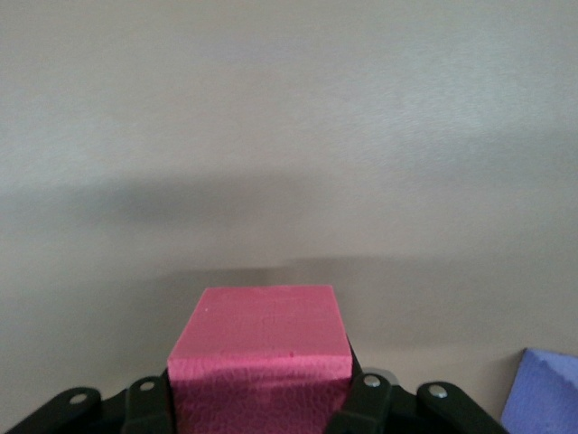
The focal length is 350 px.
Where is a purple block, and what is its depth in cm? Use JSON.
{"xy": [543, 401], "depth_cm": 20.6}
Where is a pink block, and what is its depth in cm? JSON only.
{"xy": [259, 359], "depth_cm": 10.6}
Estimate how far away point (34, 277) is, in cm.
22.7
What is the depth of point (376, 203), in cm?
21.7
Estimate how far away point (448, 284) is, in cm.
22.6
